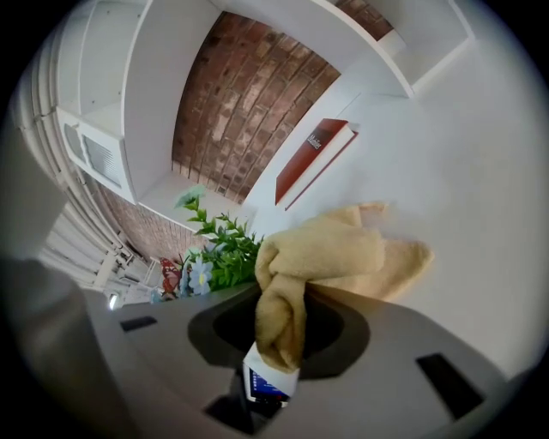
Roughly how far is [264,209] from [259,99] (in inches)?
17.07

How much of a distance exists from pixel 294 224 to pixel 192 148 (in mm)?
622

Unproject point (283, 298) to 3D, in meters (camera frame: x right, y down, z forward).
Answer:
(0.003, 0.058, 0.085)

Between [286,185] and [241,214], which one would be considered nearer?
[286,185]

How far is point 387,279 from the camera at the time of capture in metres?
0.103

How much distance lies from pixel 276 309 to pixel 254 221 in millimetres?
543

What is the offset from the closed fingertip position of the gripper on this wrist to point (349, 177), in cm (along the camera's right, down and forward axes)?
(12.6, -12.3, 9.1)

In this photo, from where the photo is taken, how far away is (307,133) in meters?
0.374

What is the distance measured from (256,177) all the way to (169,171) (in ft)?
1.512

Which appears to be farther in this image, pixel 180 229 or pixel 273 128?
pixel 180 229

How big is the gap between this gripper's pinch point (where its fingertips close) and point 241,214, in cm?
58.5

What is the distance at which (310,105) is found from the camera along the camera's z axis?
1.218 ft

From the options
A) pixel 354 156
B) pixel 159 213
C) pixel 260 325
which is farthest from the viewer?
pixel 159 213

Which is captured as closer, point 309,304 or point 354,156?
point 309,304

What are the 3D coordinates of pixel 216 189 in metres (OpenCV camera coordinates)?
(-0.364, -0.169, 0.706)

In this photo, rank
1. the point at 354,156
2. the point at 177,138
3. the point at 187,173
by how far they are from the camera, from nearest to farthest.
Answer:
the point at 354,156
the point at 177,138
the point at 187,173

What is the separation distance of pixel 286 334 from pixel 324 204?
201 mm

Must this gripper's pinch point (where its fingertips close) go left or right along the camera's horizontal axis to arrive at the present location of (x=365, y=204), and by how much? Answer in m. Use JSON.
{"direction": "right", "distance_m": 0.121}

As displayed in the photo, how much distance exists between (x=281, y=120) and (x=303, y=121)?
11.0 cm

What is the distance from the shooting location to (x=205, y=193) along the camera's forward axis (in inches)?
23.38

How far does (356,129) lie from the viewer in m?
0.224

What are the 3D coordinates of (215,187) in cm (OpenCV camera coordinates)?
(-36.3, -18.1, 69.3)

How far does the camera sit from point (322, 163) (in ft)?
0.865

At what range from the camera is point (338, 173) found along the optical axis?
227 millimetres

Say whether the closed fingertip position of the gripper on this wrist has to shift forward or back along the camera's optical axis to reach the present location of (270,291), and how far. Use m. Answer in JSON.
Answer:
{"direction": "back", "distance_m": 0.020}

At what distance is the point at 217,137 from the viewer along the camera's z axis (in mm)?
481

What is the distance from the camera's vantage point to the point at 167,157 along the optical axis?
45.4 cm
